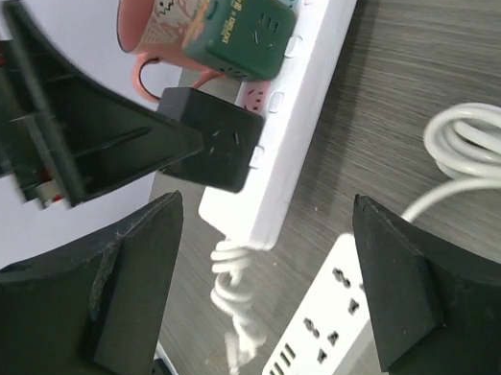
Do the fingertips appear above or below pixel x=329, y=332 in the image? above
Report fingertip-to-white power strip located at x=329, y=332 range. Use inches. 6.5
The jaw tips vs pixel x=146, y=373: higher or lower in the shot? higher
